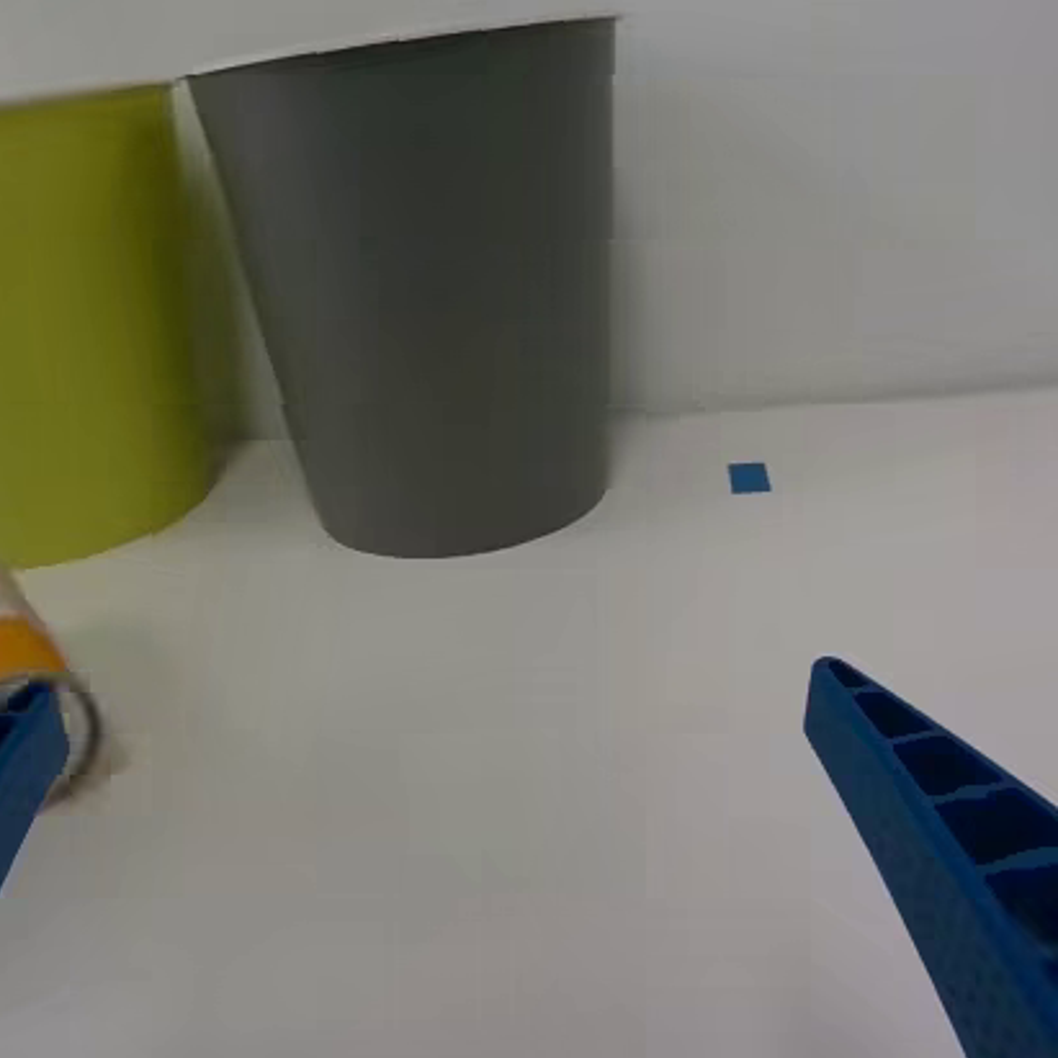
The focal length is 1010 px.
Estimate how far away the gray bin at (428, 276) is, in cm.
44.2
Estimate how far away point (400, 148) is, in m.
0.395
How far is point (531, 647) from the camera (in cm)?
38.9
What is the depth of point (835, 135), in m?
0.547
